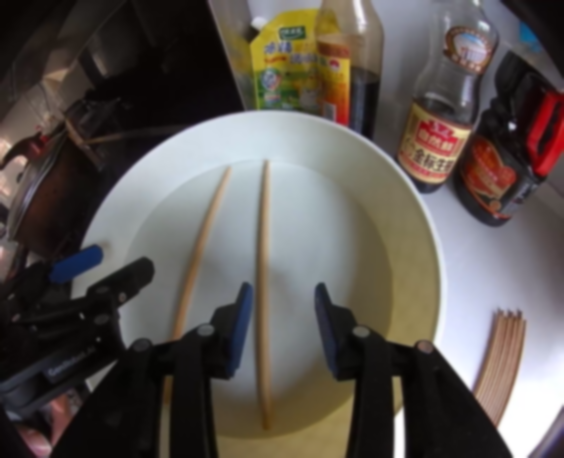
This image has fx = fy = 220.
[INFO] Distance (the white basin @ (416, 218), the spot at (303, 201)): 10cm
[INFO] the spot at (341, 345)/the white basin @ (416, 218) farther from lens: the white basin @ (416, 218)
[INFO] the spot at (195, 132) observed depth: 19cm
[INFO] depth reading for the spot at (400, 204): 13cm
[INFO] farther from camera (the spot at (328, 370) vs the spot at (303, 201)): the spot at (303, 201)
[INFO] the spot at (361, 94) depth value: 16cm
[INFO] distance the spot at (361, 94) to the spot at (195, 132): 17cm
